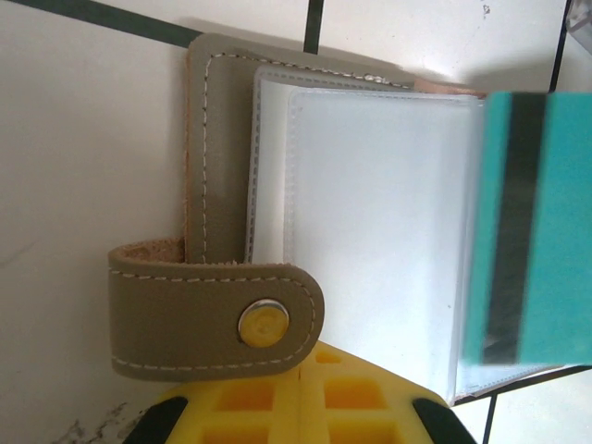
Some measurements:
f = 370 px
[request] The teal credit card near 529,300 left of the gripper? Write 1 for yes and 0 for no.
[reply] 0
[request] How far ahead along the tool axis is the teal credit card near 529,300 from the TCP? (in inches) No need to be exact. Say it as you would aloud.
[reply] One inch
